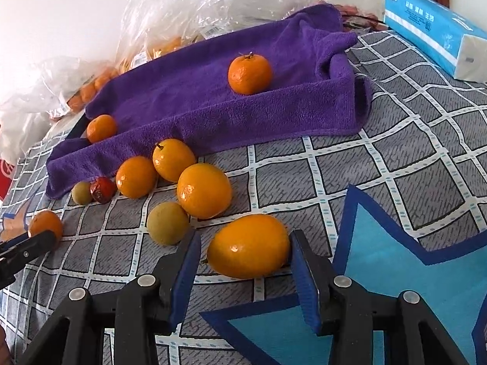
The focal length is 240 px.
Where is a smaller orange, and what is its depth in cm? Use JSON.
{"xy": [137, 175], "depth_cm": 17.0}
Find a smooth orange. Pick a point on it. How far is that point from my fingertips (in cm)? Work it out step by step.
Where the fingertips would meet: at (246, 241), depth: about 12.9 cm
Smooth orange: at (204, 188), depth: about 13.4 cm
Ahead = object depth - fingertip depth = 13.4 - 12.9 = 0.5 cm
Right of the fingertips: about -2.4 cm
Down from the fingertips: about -2.9 cm
Straight-line distance = sqrt(ahead^2 + right^2 + down^2) = sqrt(0.5^2 + (-2.4)^2 + (-2.9)^2) = 3.8 cm
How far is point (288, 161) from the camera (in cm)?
16.1
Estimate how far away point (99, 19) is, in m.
0.40
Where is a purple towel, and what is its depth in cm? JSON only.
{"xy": [180, 95], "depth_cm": 27.1}
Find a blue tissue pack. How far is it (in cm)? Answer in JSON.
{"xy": [426, 30], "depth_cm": 16.8}
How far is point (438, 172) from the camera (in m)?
0.11
